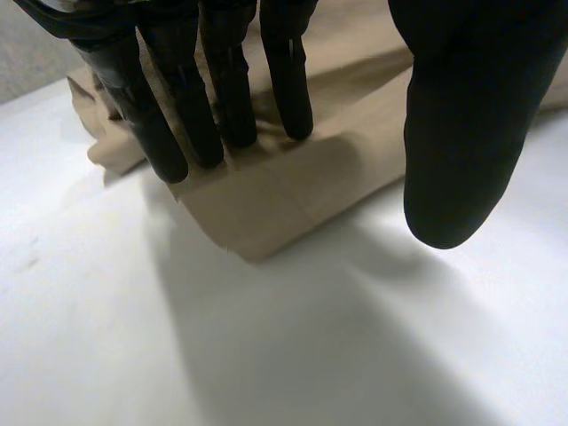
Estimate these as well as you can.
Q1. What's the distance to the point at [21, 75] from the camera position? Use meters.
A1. about 0.620m

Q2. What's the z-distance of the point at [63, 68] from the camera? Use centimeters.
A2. about 64.1cm

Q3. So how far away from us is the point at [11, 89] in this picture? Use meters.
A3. about 0.623m

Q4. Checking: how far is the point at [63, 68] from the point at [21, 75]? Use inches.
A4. about 2.7in

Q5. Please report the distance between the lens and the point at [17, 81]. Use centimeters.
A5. about 62.0cm

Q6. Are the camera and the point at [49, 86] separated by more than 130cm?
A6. nope

